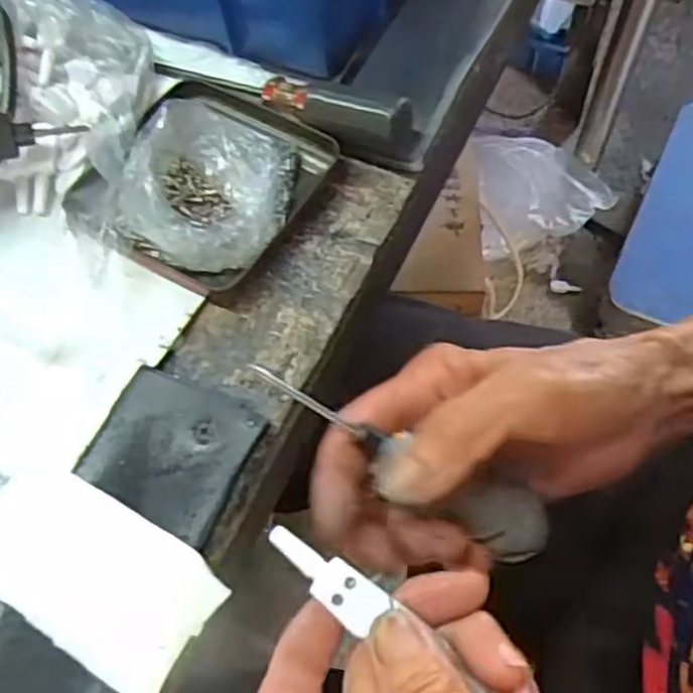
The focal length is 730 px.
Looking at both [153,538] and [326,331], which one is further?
[326,331]

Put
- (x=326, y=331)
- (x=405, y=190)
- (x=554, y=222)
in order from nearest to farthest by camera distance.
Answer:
(x=326, y=331)
(x=405, y=190)
(x=554, y=222)

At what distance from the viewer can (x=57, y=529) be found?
249 mm

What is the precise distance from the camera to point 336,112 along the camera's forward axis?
0.333 m

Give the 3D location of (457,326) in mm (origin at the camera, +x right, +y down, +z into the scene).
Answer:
(61, -11, 401)

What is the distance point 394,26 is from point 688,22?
54.94 inches

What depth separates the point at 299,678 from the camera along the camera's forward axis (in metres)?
0.209

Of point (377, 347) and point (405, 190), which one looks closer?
point (405, 190)

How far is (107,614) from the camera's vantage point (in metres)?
0.236

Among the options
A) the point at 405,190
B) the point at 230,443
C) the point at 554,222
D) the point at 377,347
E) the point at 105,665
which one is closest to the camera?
the point at 105,665

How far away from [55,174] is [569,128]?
120.0 centimetres

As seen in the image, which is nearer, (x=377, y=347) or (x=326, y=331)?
(x=326, y=331)

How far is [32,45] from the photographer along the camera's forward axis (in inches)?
14.41

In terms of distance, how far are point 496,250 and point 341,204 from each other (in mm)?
829

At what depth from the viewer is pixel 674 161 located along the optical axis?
1.029m

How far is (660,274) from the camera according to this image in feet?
3.094

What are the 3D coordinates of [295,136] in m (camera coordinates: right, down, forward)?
(-0.025, -0.102, 0.352)

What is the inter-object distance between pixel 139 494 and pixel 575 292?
948mm

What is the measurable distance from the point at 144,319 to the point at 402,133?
14.1cm

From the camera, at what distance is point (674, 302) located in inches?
36.47

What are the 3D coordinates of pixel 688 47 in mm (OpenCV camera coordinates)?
(670, -585, 1424)

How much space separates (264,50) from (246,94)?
31mm

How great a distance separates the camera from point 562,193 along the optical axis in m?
0.996
